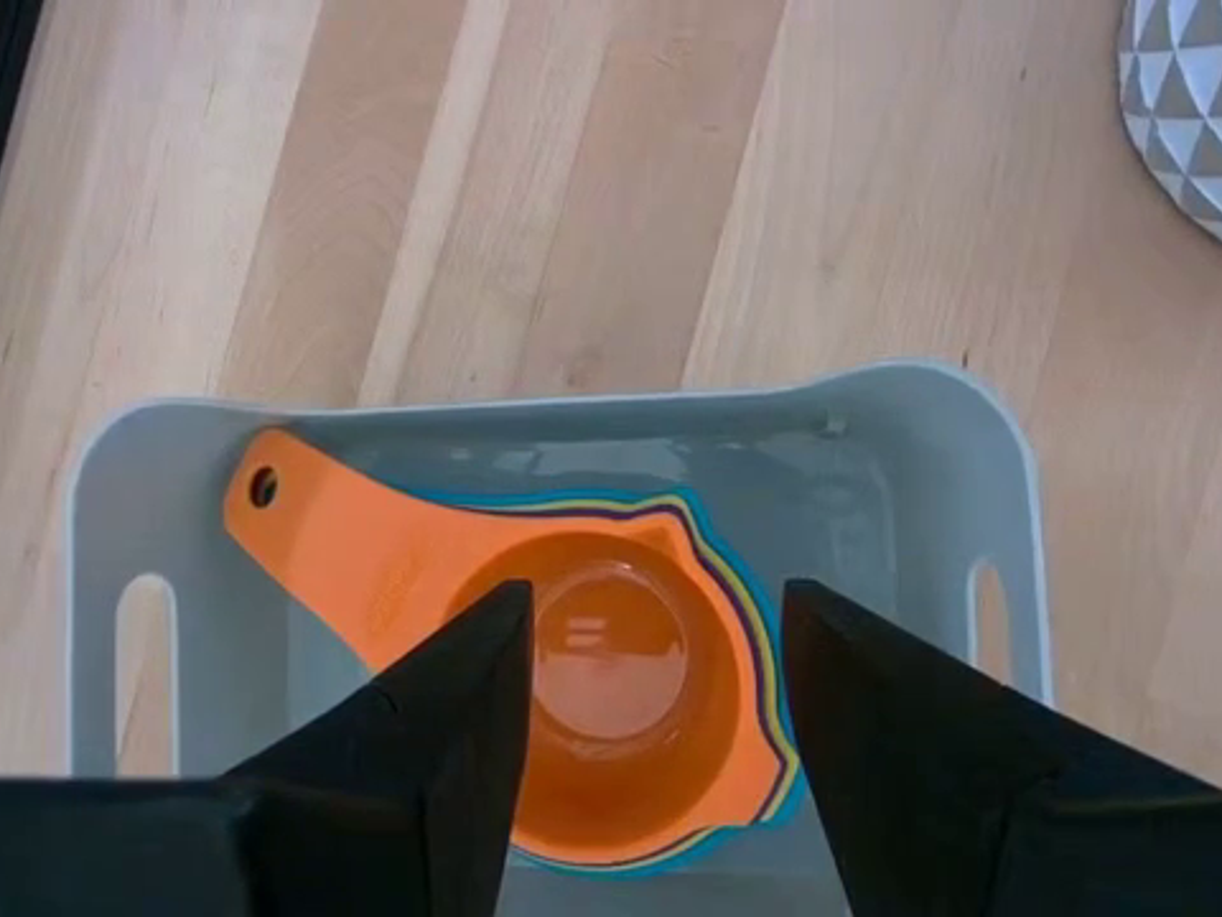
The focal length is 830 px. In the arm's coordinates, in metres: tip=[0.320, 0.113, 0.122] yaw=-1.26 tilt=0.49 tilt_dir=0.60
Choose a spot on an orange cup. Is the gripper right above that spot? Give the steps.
Orange cup: at (658, 755)
Spot straight below the gripper: (673, 594)
Gap right in the picture ≈ -0.004 m
Gap up in the picture ≈ -0.033 m
Picture right, in the arm's axes = (cos(yaw), sin(yaw)) = (cos(-1.26), sin(-1.26)) = (0.306, -0.952)
Picture up, in the arm's axes = (-sin(yaw), cos(yaw)) = (0.952, 0.306)
Move = gap right × picture right + gap up × picture up = -0.004 × (0.306, -0.952) + (-0.033) × (0.952, 0.306) = (-0.033, -0.006) m
Target = tip + move = (0.320, 0.113) + (-0.033, -0.006) = (0.287, 0.107) m
Length of the move = √((-0.033)² + (-0.006)²) = 0.034 m
Lined up (within 0.02 m)? 0.034 ≥ 0.02, so no
